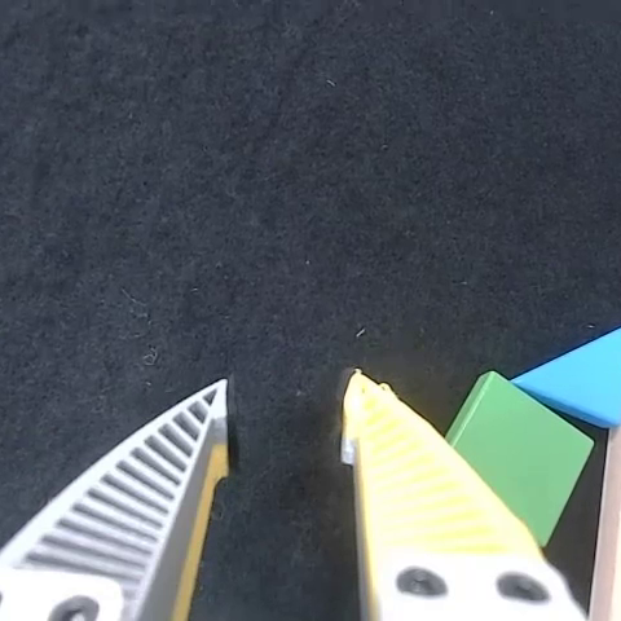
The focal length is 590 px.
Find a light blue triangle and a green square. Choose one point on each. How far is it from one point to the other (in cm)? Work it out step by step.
Light blue triangle: pixel (585, 377), depth ≈ 17.6 cm
Green square: pixel (519, 446), depth ≈ 16.2 cm
Offset in the image plane ≈ 3.1 cm
Depth offset = 17.6 - 16.2 = 1.4 cm
Total distance = √(offset in the image plane² + depth offset²) = √(3.1² + 1.4²) = 3.4 cm
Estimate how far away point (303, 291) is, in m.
0.180
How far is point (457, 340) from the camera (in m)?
0.181
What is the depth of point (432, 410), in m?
0.174
